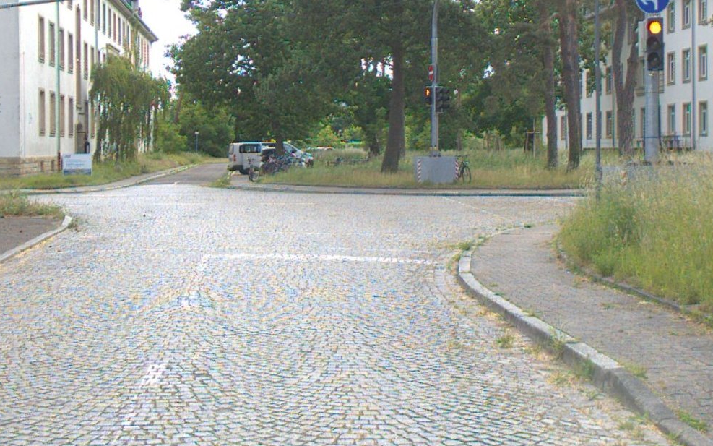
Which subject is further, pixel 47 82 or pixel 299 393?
pixel 47 82

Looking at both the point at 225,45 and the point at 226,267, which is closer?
the point at 226,267

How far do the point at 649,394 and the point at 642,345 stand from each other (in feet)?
4.77

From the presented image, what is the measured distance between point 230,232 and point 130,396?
44.4ft

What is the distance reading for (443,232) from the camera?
21.7 m

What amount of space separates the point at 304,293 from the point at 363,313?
1.49 meters

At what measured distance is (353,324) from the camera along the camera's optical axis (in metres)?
10.3

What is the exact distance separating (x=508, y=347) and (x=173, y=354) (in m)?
2.69

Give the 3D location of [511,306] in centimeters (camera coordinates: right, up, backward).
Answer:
(144, -74, -1102)

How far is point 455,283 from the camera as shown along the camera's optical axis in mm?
13793

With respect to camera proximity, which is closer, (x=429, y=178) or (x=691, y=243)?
(x=691, y=243)

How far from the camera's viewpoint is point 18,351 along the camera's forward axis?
875 cm

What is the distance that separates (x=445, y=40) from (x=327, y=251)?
28272 mm

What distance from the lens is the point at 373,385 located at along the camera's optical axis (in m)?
7.65

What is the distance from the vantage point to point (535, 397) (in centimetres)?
753

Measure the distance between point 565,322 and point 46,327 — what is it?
4.41m

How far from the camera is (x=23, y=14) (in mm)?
52389

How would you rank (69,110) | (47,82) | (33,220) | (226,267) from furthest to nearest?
(69,110) > (47,82) > (33,220) > (226,267)

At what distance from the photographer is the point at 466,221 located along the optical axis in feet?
79.6

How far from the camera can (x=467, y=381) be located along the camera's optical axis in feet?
25.9

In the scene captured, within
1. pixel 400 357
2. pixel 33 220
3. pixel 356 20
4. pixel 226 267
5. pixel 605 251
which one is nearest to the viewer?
pixel 400 357

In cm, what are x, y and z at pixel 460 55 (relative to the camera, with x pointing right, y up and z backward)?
(396, 608, -4446)

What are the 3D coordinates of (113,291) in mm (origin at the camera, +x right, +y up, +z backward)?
(-2585, -700, -12387)
